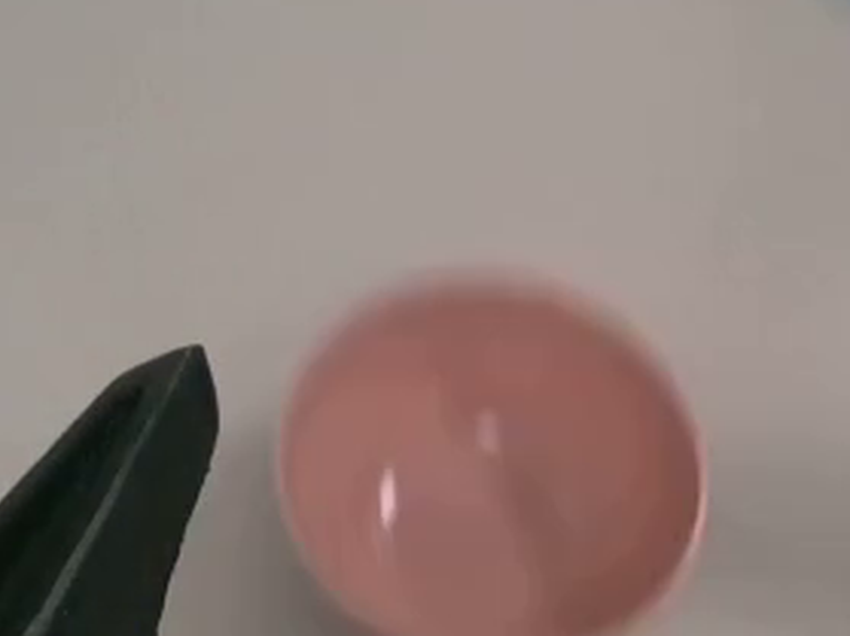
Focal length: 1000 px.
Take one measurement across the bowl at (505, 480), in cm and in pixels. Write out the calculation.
Real size ≈ 14.7 cm
Endpoints: (278, 480), (702, 480)
Apparent size = 702 - 278 = 424 px
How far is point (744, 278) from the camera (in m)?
0.51
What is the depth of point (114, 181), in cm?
46.8
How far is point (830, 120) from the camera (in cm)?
59.2
